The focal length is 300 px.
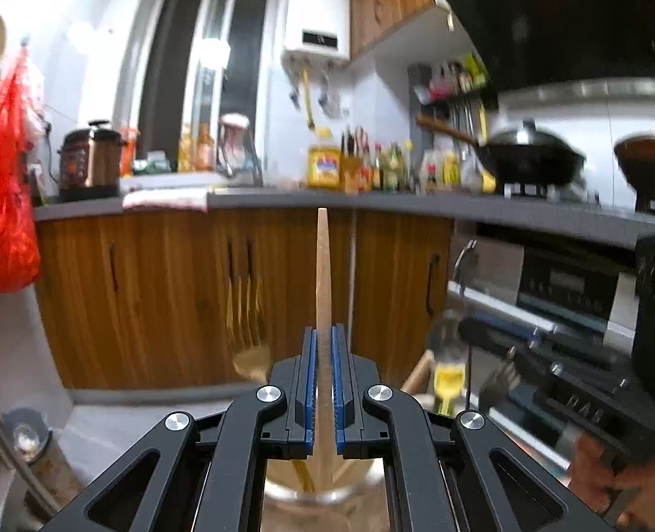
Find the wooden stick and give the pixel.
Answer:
(322, 282)

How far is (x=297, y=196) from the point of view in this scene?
93.7 cm

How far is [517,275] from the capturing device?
0.461 m

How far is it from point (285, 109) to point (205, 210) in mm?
868

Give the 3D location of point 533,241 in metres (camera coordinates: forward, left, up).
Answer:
(0.453, -0.380, 0.045)

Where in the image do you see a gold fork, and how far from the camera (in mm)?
(248, 325), 995 mm

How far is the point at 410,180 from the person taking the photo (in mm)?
1221

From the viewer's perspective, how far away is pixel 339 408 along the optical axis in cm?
7.8

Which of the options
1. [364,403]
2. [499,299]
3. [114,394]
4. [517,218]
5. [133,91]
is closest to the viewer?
[364,403]

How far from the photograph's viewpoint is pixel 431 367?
0.709 feet

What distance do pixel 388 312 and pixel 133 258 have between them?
2.679 feet

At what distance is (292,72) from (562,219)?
1475 mm

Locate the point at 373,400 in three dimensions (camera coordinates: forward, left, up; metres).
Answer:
(0.077, -0.013, -0.038)

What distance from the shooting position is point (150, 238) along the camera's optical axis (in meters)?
0.808

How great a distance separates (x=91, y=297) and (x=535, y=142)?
136.0cm

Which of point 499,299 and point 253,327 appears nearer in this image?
point 499,299

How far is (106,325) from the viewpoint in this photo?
0.795 meters

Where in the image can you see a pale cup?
(320, 484)

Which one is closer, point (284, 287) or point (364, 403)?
point (364, 403)

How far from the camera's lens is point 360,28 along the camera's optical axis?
3.782 feet
